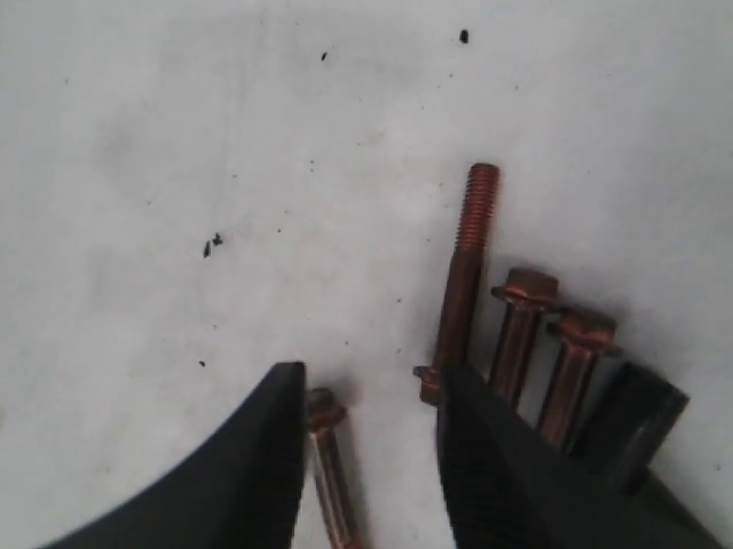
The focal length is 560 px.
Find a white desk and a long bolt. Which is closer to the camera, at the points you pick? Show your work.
White desk: pixel (173, 172), depth ≈ 20.8 cm
Long bolt: pixel (464, 276), depth ≈ 16.9 cm
Depths: 16.9 < 20.8
Answer: long bolt
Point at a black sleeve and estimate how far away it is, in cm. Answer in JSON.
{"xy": [636, 418], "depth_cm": 15.2}
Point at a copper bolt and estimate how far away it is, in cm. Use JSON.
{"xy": [326, 452], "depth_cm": 18.2}
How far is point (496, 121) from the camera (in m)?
0.177
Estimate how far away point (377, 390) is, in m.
0.188
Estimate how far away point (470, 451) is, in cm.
9.1
